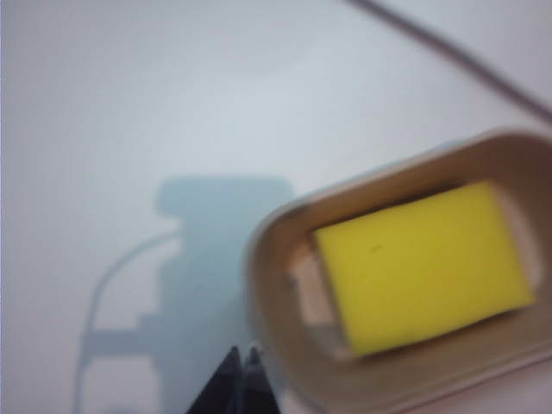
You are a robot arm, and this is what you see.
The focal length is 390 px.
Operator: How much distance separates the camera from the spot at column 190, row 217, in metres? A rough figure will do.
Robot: That's 0.26 m.
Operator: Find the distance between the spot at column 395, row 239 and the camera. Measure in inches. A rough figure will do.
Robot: 8 in.
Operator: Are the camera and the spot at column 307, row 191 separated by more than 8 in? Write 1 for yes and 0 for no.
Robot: 1
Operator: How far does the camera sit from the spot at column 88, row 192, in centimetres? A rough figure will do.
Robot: It's 26 cm away.
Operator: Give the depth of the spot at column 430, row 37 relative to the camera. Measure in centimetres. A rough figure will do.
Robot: Looks like 26 cm.
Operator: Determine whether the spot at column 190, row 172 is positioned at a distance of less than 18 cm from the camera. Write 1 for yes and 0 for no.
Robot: 0
